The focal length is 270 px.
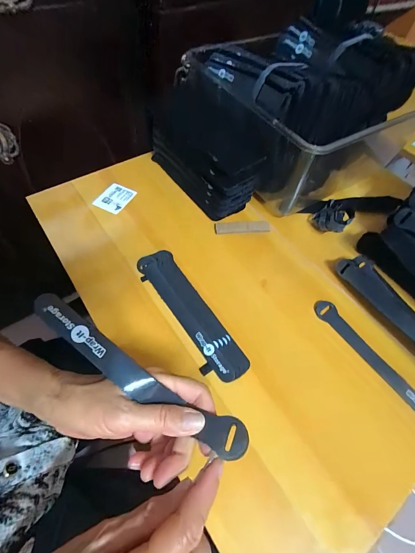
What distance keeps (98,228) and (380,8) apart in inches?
55.60

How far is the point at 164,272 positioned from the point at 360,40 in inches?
18.93

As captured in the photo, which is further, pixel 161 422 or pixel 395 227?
pixel 395 227

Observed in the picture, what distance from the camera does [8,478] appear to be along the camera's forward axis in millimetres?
225

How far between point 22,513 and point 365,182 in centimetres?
64.7

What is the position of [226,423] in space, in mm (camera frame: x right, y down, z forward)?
(15, 114, 208)

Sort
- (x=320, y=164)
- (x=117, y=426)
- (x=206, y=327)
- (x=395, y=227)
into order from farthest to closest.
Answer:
(x=320, y=164) > (x=395, y=227) > (x=206, y=327) > (x=117, y=426)

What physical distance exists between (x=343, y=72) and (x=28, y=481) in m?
0.57

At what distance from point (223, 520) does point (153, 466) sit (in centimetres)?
11.2

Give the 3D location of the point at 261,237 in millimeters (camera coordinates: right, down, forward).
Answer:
(85, -62, 427)

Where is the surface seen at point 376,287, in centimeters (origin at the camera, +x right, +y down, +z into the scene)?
(25.6, 1.6, 40.8)

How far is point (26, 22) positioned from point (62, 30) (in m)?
0.05

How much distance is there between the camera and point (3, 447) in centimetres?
24.8

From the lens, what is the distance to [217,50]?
1.485 ft

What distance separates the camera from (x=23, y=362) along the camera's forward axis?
229 millimetres

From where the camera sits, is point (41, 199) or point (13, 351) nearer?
point (13, 351)

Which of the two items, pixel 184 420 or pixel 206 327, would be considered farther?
pixel 206 327

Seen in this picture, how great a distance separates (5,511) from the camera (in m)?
0.20

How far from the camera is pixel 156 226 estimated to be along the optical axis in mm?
430

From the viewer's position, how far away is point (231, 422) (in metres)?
0.21

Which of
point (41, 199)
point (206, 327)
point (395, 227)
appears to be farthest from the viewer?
point (41, 199)

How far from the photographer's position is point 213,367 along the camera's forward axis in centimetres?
31.4

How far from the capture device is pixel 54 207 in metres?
0.43
